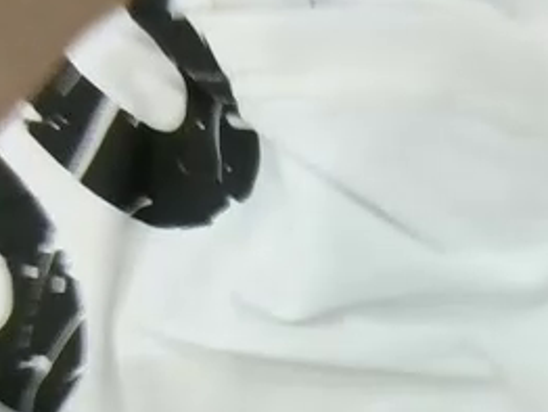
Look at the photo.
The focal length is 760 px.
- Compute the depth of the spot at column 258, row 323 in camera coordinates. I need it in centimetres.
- 16.6 cm
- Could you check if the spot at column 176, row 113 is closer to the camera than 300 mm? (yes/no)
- Yes
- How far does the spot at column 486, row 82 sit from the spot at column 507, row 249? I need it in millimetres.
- 33 mm
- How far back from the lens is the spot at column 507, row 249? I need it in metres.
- 0.144 m
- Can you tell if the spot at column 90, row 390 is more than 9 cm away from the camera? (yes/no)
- Yes
